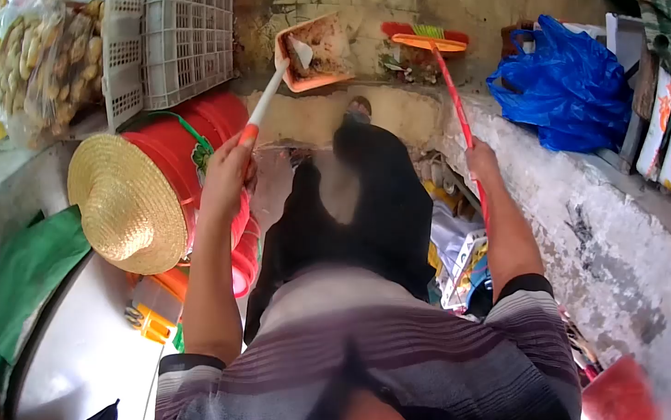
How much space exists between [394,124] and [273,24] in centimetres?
64.0

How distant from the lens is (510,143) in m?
0.636

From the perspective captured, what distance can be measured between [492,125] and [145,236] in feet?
3.111

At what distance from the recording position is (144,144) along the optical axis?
1.560 feet

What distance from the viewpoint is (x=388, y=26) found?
956mm

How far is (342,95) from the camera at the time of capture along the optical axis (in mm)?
1005

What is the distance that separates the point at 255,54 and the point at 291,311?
3.404 feet

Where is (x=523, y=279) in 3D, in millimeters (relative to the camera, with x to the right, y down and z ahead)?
(239, 98, 301)

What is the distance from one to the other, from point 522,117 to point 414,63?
690 mm

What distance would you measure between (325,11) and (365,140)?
0.654 meters

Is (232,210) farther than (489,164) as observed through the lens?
No

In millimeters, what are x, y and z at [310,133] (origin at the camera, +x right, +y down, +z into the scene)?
(-100, -300, 1084)

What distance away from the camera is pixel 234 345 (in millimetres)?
361

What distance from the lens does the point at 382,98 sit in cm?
101.6

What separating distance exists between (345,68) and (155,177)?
750 mm

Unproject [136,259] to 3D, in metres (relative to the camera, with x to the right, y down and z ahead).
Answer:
(-0.506, 0.141, 0.579)

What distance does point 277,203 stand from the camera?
4.706 feet

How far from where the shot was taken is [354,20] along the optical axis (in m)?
0.940

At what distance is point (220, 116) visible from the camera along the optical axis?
0.770m
